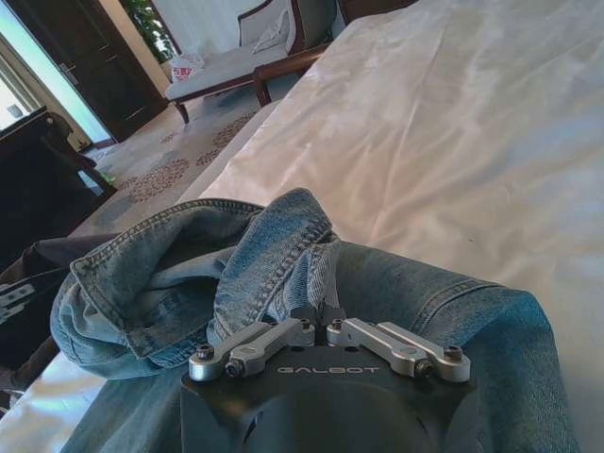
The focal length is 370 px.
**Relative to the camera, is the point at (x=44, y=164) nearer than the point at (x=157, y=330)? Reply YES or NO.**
NO

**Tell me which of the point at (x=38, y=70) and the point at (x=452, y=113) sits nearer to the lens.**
the point at (x=452, y=113)

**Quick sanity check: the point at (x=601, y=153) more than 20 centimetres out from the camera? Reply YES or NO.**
YES

